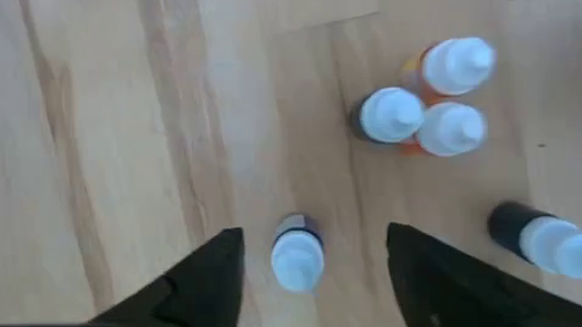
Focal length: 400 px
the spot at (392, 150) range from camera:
6 inches
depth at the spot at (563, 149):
6 inches
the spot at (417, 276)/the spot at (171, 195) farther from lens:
the spot at (171, 195)
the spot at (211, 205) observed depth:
6 inches
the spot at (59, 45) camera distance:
6 inches
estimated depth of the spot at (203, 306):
3 inches
